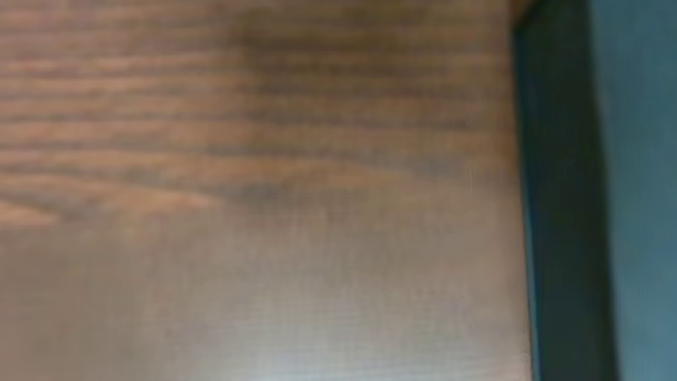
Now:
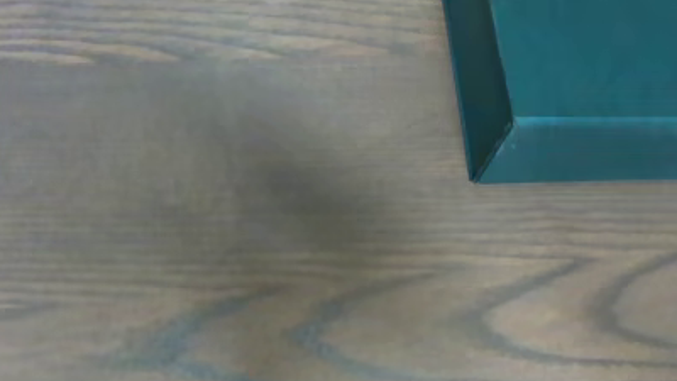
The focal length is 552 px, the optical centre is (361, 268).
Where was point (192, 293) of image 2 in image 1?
out of view
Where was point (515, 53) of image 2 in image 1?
[643, 347]
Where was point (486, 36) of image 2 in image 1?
[588, 265]
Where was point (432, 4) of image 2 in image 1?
[490, 64]
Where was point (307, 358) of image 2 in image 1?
out of view
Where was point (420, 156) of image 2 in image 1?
[454, 374]
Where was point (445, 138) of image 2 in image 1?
[497, 337]
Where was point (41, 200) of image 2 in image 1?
out of view
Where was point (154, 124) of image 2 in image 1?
[34, 342]
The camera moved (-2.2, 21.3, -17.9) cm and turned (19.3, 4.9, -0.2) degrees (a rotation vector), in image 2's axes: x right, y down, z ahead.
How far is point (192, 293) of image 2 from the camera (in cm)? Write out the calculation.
Match in image 1: out of view, so can't triangulate
Estimated depth ≈ 35.6 cm
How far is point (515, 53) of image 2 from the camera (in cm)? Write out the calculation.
Match in image 1: (643, 347)
Lens distortion: small
Without the rotation = (643, 347) rotated by (-19.3, -4.9, 0.2) degrees = (612, 548)
Disparity in y = 548 - 53 = 495 px
Pixels from centre = 548 - 268 = 280 px
Depth = (focal length * move down - pixels from centre * move ahead) / disparity = (552 * 21.3 - 280 * (-17.9)) / 495 = (11757.6 - (-5012)) / 495 = 16769.6 / 495 = 33.9 cm
